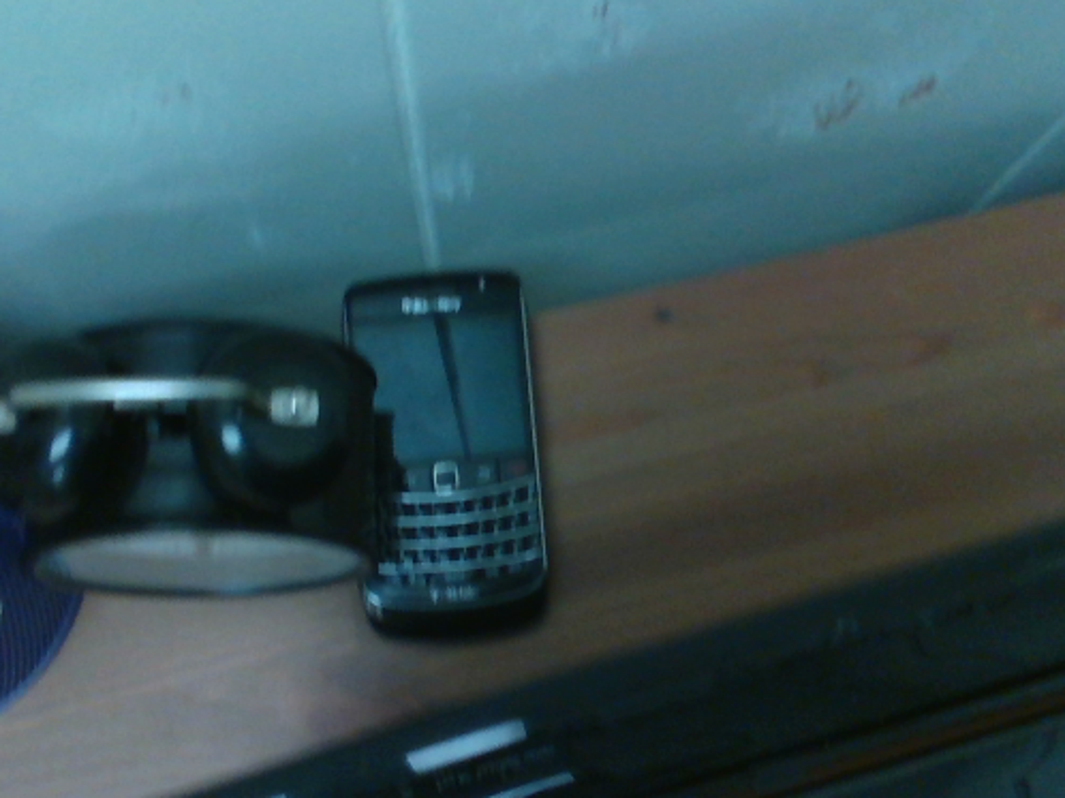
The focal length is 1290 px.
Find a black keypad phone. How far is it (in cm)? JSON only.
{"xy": [448, 454], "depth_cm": 36.5}
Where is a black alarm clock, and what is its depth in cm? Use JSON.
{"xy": [176, 454], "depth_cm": 29.2}
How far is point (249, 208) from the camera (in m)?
0.334
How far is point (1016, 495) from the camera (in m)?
0.374
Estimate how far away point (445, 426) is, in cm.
36.7
